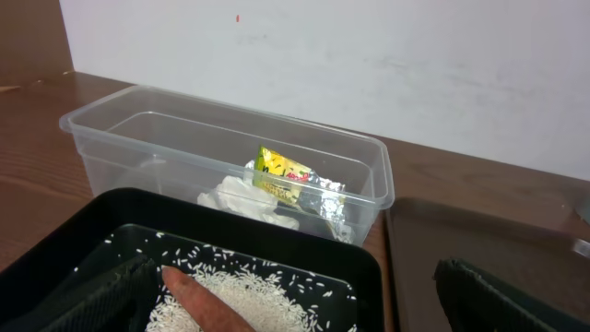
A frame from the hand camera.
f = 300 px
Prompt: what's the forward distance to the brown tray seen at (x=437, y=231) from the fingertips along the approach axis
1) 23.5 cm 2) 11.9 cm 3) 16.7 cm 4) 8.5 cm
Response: 1) 23.5 cm

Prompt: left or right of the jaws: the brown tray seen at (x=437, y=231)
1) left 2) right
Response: 2) right

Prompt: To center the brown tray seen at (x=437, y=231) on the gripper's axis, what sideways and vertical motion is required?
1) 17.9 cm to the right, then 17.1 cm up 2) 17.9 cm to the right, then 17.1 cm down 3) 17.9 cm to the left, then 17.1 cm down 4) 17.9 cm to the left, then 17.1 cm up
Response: 2) 17.9 cm to the right, then 17.1 cm down

